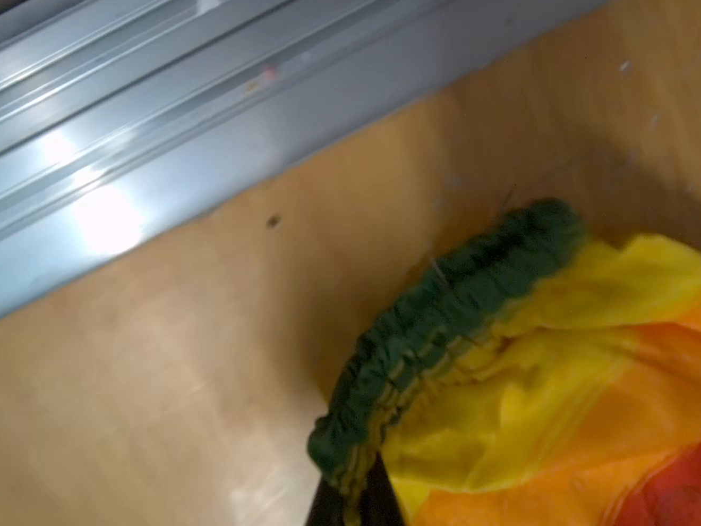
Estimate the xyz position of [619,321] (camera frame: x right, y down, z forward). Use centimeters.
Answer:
(7.9, 1.6, 10.8)

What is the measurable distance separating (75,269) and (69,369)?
0.03 m

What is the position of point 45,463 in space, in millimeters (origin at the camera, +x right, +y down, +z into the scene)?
(-91, 56, 104)

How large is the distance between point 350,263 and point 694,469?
0.13 m

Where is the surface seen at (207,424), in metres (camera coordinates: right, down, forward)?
(-0.044, 0.046, 0.108)

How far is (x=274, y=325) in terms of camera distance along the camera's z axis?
0.345 ft

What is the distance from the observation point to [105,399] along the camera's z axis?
10.3 cm

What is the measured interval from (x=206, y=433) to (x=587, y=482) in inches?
4.74

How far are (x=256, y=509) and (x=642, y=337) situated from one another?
0.13 metres

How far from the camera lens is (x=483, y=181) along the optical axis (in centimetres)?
10.6

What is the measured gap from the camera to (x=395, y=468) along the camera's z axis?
101 millimetres

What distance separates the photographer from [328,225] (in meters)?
0.10

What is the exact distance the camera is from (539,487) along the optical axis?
115mm

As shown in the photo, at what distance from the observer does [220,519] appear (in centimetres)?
11.4

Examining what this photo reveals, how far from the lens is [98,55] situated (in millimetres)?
93

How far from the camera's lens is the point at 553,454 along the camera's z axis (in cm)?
10.6

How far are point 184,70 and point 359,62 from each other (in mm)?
49

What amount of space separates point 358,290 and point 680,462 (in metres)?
0.12
